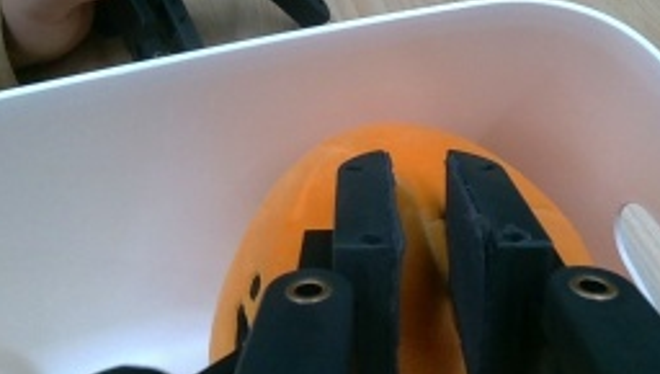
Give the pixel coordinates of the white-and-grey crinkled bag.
not in this picture

Say which is nearer to the lens: the bin @ column 210, row 63 or the spot at pixel column 1, row 217.
bin @ column 210, row 63

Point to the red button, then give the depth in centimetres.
red button not found

Where in the image do you see the plush toy, and how far from the camera (in centimetres)?
column 274, row 223, 12.0 cm

